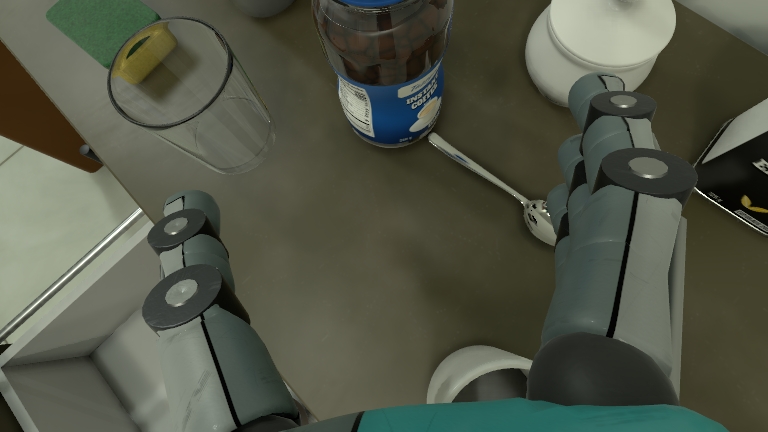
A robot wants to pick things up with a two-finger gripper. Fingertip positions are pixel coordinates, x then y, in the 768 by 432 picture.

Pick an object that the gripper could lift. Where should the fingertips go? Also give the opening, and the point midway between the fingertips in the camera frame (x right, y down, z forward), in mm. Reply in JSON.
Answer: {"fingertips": [[146, 141], [243, 54]], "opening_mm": 90, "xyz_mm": [-131, -83, 256]}

